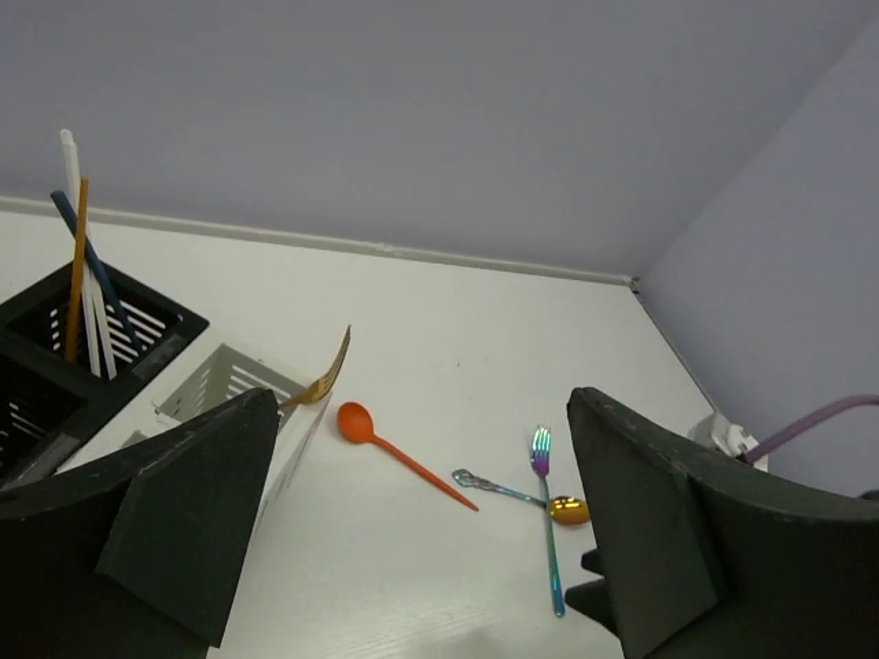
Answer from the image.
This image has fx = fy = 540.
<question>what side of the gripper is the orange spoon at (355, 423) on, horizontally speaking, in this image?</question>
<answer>Left</answer>
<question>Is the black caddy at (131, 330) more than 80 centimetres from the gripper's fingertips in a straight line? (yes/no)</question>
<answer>No</answer>
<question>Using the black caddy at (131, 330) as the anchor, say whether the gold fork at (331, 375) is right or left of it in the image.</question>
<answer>Right</answer>
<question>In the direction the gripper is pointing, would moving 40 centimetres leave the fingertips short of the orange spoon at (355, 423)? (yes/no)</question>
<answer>No</answer>
